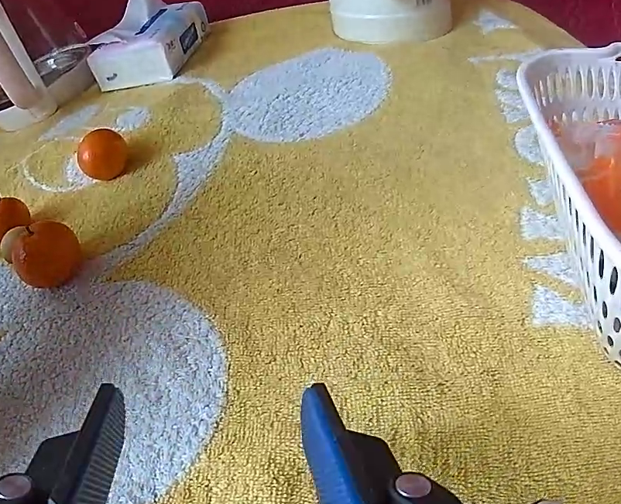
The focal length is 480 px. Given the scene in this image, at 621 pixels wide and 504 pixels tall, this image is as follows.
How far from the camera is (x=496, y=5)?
17.80 inches

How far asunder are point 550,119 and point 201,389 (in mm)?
204

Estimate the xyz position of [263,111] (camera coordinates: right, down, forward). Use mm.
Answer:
(-32, -103, 340)

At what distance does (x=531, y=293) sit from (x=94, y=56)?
453 mm

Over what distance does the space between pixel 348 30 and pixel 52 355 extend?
39.0 centimetres

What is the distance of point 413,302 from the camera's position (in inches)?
7.86

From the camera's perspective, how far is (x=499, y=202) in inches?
9.30

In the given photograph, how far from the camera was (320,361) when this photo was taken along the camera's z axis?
0.185 metres

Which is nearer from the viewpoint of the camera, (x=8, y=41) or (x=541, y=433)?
(x=541, y=433)

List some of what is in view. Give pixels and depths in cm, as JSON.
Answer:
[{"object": "yellow terry towel", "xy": [369, 251], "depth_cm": 22.6}]

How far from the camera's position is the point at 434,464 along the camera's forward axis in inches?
5.77

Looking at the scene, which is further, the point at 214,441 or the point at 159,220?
the point at 159,220

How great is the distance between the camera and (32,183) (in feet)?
1.123

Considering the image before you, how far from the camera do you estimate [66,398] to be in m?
0.186

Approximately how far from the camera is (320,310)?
0.205m

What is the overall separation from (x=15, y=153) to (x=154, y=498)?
0.381m

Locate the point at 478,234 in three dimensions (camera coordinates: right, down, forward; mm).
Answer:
(82, -9, 222)

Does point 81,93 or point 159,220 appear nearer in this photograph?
point 159,220
